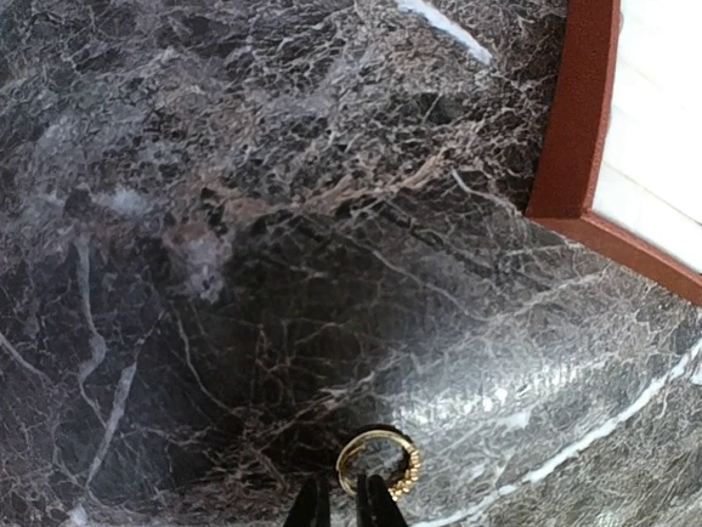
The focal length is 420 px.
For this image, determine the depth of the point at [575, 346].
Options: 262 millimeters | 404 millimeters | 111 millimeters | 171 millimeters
111 millimeters
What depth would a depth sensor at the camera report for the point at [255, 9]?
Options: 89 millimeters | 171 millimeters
89 millimeters
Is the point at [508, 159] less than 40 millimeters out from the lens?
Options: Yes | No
No
